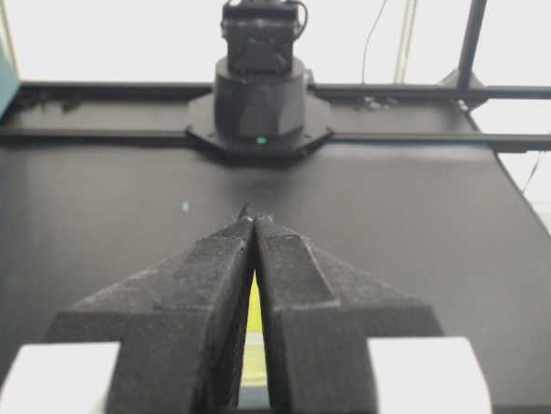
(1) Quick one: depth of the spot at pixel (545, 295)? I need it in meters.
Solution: 0.101 meters.
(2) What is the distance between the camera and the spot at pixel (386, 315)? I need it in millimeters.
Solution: That's 73 millimeters.
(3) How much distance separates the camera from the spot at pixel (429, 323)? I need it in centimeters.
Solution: 7.2 centimeters from the camera.
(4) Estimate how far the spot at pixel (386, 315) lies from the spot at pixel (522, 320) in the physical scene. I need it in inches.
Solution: Straight line: 1.2 inches.
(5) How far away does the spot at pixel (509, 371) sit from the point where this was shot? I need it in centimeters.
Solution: That's 9.2 centimeters.
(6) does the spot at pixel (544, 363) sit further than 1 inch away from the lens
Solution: yes
